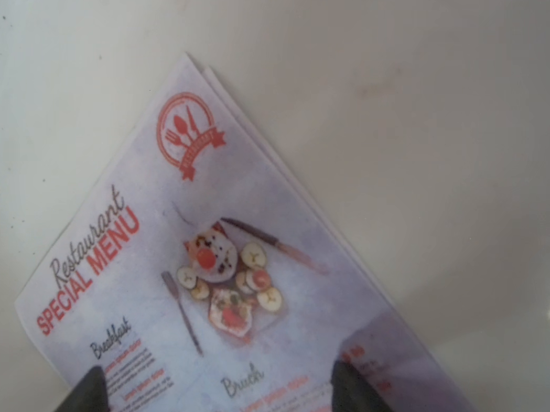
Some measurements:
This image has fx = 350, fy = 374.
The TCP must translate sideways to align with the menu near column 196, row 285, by 1 cm to the left.
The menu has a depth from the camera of 12 cm.
